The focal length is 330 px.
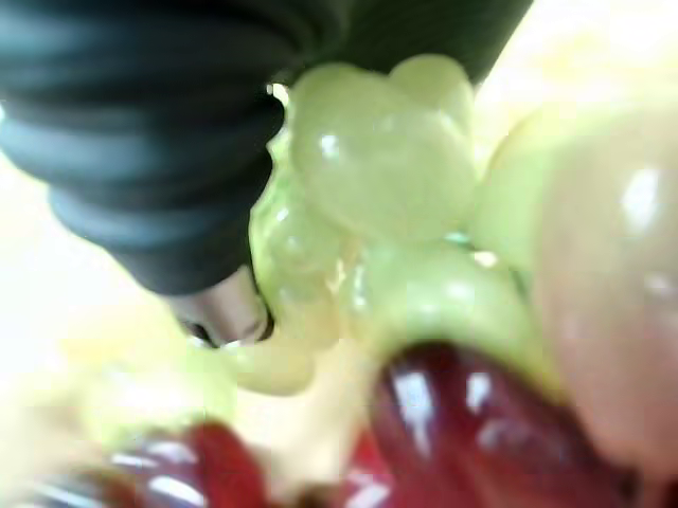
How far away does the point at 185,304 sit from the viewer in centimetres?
7.5

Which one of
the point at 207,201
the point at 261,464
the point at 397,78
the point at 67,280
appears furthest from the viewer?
the point at 67,280

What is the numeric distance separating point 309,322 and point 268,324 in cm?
1.4

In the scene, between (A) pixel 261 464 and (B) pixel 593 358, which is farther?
(A) pixel 261 464

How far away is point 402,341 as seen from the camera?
0.093m

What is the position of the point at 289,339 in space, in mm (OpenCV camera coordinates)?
(-11, 23, 110)

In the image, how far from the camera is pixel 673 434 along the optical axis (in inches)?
2.46

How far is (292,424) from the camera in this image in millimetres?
116

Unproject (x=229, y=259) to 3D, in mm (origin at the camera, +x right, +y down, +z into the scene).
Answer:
(-20, -2, 70)

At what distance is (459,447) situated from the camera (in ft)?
0.257

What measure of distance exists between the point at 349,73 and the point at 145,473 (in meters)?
0.131

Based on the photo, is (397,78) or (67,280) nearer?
(397,78)

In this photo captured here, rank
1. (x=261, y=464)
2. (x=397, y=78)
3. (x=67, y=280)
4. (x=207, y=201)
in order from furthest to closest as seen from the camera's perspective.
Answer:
(x=67, y=280) > (x=261, y=464) > (x=397, y=78) > (x=207, y=201)

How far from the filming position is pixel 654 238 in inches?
2.51

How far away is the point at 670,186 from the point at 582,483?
0.201 ft

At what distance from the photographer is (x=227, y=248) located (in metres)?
0.067

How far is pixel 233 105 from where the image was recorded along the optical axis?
5.0 cm

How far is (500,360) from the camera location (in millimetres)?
82

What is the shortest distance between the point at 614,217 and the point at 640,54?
186mm

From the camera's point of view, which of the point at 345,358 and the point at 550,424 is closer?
the point at 550,424

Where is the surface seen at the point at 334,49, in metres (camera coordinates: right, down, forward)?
(0.002, -0.044, 0.067)

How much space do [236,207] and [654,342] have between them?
8.4 cm

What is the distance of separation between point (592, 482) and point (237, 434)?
9.8cm
